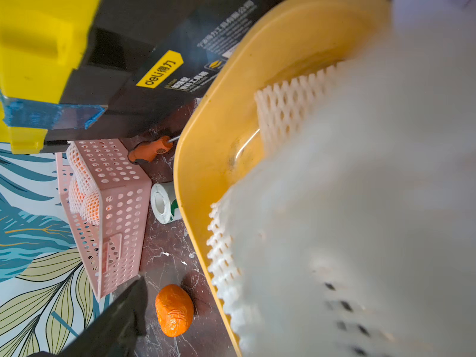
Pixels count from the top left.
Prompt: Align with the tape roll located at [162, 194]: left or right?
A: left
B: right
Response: A

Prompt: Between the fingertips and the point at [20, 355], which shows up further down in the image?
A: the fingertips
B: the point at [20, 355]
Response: B

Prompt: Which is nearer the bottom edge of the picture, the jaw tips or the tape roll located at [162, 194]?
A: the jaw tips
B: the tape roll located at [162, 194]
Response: A

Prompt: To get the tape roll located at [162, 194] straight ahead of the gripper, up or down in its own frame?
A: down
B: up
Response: A

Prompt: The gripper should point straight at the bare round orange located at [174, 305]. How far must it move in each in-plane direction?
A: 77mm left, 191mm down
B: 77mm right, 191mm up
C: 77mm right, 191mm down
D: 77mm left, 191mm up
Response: A

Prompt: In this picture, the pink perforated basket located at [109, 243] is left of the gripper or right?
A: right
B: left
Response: B

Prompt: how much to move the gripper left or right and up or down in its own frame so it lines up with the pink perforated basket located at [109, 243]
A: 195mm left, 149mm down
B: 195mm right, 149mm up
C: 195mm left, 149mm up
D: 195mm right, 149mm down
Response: A

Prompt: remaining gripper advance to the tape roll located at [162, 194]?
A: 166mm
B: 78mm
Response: A

